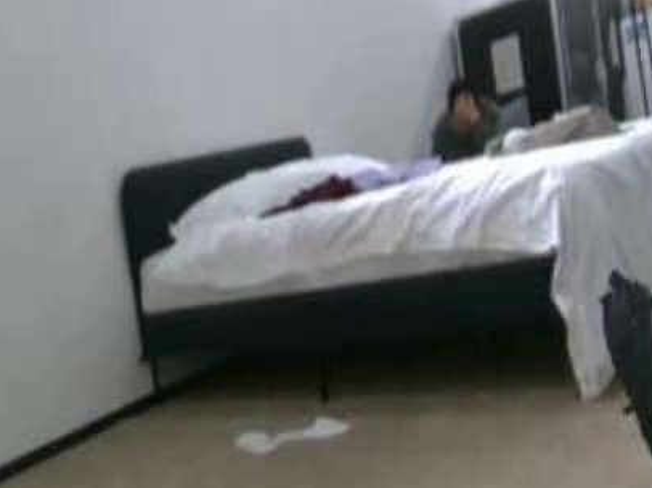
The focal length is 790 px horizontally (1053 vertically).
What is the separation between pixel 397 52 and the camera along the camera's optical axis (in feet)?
18.144

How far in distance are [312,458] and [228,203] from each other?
1385mm

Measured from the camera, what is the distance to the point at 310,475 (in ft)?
7.302

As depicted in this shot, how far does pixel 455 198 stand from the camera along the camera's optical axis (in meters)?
2.587

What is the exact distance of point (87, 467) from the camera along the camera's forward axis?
279.0 centimetres

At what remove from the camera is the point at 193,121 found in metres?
3.895

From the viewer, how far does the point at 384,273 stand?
2725 millimetres

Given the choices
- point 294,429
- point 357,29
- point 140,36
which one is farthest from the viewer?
point 357,29

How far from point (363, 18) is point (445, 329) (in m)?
2.919

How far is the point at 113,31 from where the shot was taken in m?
3.547

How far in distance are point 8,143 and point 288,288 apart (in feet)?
3.968

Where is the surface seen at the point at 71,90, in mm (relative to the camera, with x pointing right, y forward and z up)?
(-1111, 3322, 502)

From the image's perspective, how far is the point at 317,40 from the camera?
4.802 m

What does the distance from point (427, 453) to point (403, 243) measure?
64.3cm

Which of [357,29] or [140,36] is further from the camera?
[357,29]

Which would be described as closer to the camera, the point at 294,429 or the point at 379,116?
the point at 294,429

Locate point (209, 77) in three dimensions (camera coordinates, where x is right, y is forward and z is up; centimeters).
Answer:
(-61.1, 402.3, 63.9)

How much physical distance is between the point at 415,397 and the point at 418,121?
316.3 centimetres

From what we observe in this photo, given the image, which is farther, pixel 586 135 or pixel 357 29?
pixel 357 29

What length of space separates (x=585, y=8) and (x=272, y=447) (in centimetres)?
431.0

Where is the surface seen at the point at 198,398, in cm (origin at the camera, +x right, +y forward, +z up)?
(-58.0, 344.4, -52.1)

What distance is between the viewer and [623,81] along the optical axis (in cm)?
578.1

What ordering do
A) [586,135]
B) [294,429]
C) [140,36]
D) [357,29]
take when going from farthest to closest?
[357,29] → [140,36] → [586,135] → [294,429]
